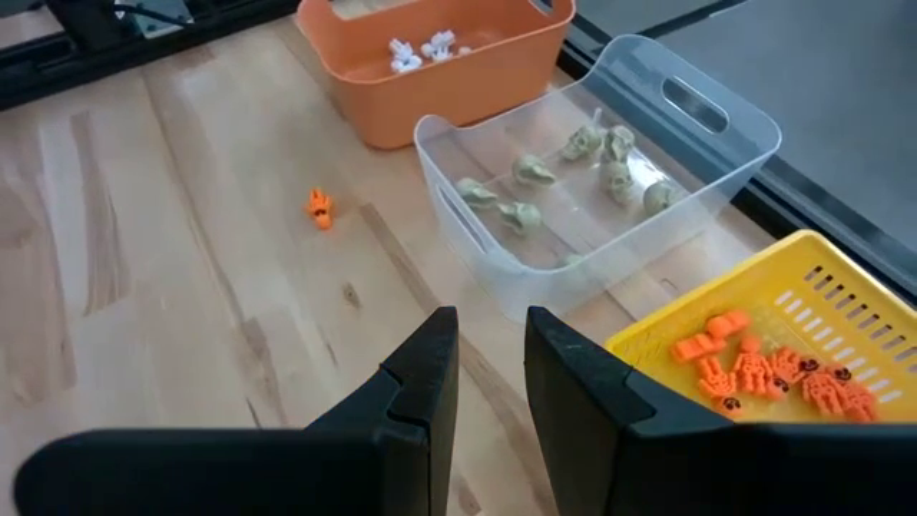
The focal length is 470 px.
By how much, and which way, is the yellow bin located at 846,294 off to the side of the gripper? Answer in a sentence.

Seen from the wrist camera, the yellow bin located at 846,294 is offset from the fingertips by 206 mm right.

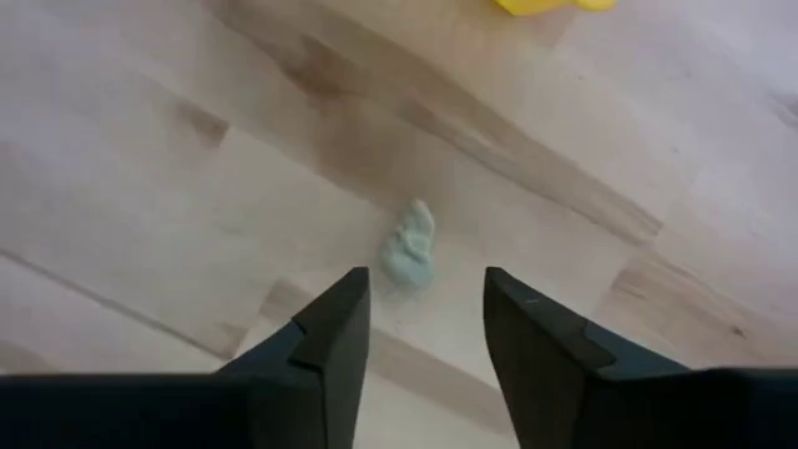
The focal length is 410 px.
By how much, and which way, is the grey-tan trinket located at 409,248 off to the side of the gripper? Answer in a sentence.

Seen from the wrist camera, the grey-tan trinket located at 409,248 is offset from the fingertips by 5 mm left.

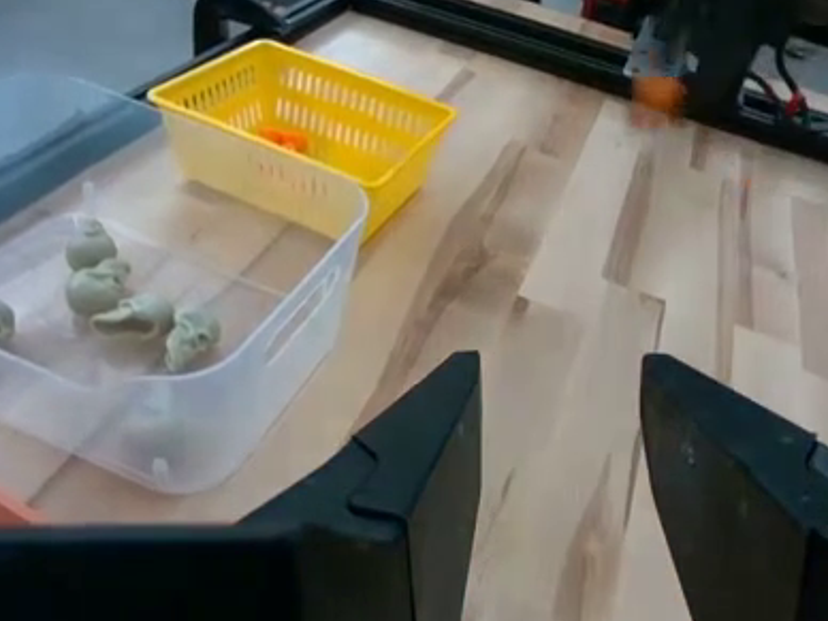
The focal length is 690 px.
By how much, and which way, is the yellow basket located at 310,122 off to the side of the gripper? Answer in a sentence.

Seen from the wrist camera, the yellow basket located at 310,122 is offset from the fingertips by 145 mm left.

